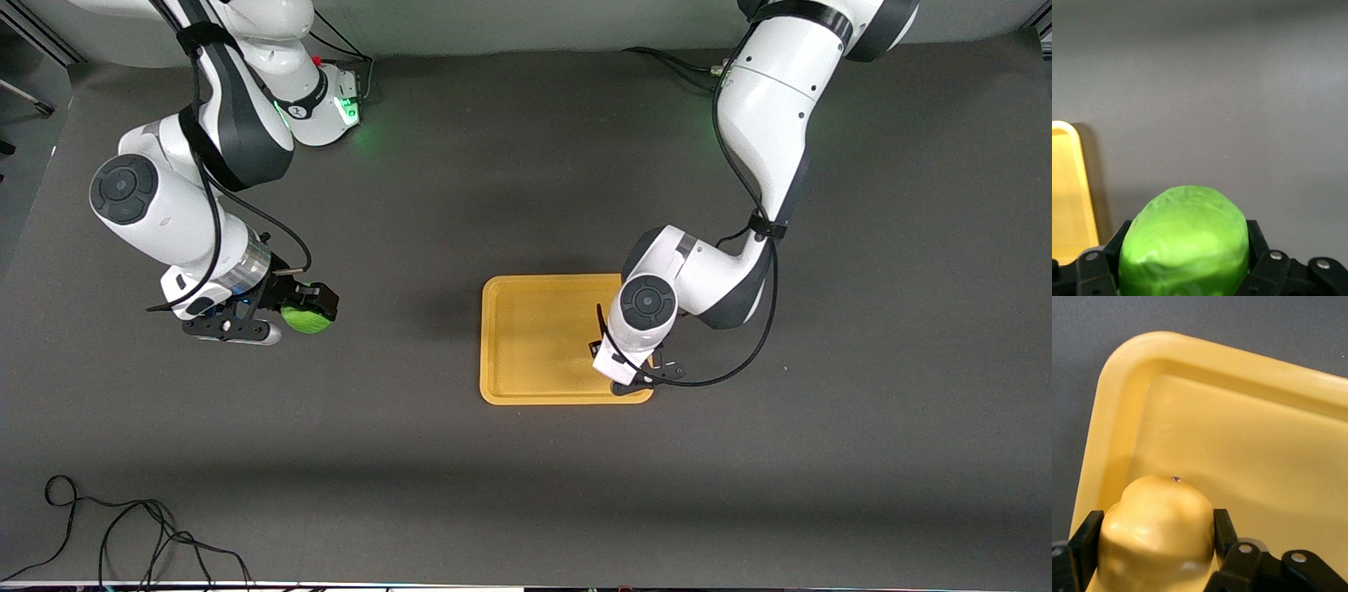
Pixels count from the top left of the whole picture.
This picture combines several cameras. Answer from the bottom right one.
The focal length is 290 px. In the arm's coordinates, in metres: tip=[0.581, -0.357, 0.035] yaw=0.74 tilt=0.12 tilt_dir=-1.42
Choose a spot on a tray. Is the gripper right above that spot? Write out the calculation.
Tray: pixel (1270, 462)
Spot straight below the gripper: (1159, 535)
Error right in the picture ≈ 0.071 m
Error up in the picture ≈ 0.034 m
Picture right, in the arm's axes = (cos(yaw), sin(yaw)) = (cos(0.74), sin(0.74)) = (0.738, 0.674)
Picture up, in the arm's axes = (-sin(yaw), cos(yaw)) = (-0.674, 0.738)
Move = error right × picture right + error up × picture up = 0.071 × (0.738, 0.674) + 0.034 × (-0.674, 0.738) = (0.029, 0.073) m
Target = tip + move = (0.581, -0.357) + (0.029, 0.073) = (0.610, -0.284) m
Distance to move = √(0.029² + 0.073²) = 0.079 m
Lined up (within 0.02 m)? 0.079 ≥ 0.02, so no
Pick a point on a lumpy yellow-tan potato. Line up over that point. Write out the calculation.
Lumpy yellow-tan potato: pixel (1154, 538)
Spot straight below the gripper: (1159, 535)
Error right in the picture ≈ 0.004 m
Error up in the picture ≈ 0.021 m
Picture right, in the arm's axes = (cos(yaw), sin(yaw)) = (cos(0.74), sin(0.74)) = (0.738, 0.674)
Picture up, in the arm's axes = (-sin(yaw), cos(yaw)) = (-0.674, 0.738)
Move = error right × picture right + error up × picture up = 0.004 × (0.738, 0.674) + 0.021 × (-0.674, 0.738) = (-0.011, 0.018) m
Target = tip + move = (0.581, -0.357) + (-0.011, 0.018) = (0.570, -0.339) m
Distance to move = √((-0.011)² + 0.018²) = 0.021 m
Lined up already (within 0.02 m)? 0.021 ≥ 0.02, so no
